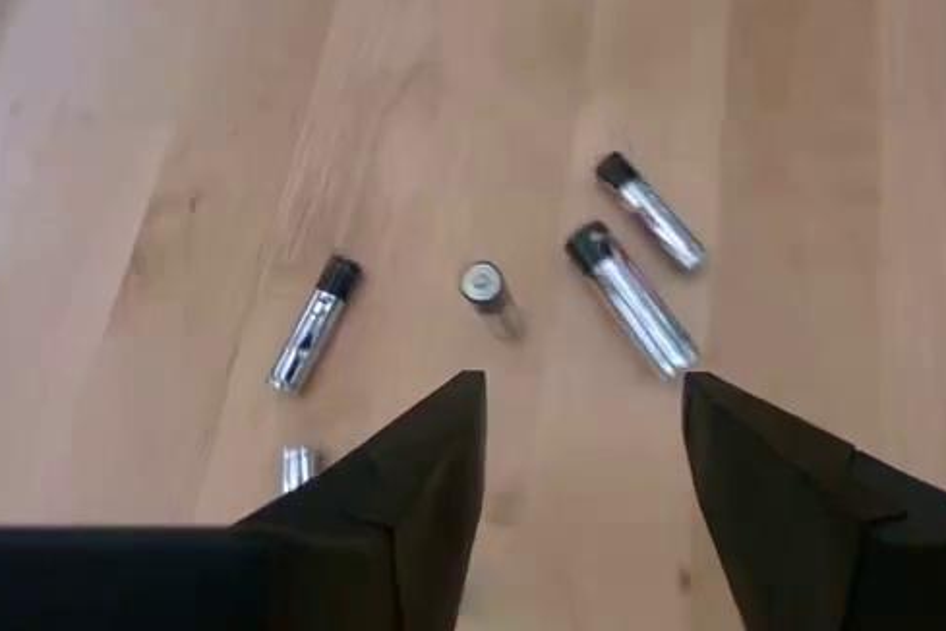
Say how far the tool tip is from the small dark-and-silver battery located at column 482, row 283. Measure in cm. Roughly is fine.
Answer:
5 centimeters
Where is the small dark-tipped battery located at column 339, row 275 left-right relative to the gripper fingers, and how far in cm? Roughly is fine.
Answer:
left by 7 centimeters
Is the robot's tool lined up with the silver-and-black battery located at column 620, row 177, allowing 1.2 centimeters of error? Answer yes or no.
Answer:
no
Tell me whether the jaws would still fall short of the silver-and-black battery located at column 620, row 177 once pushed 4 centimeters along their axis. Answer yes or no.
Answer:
yes
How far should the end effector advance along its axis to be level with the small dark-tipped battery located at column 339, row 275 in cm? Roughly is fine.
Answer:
8 centimeters
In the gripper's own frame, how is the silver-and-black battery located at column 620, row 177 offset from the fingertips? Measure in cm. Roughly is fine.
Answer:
right by 1 centimeter, up by 2 centimeters, forward by 9 centimeters
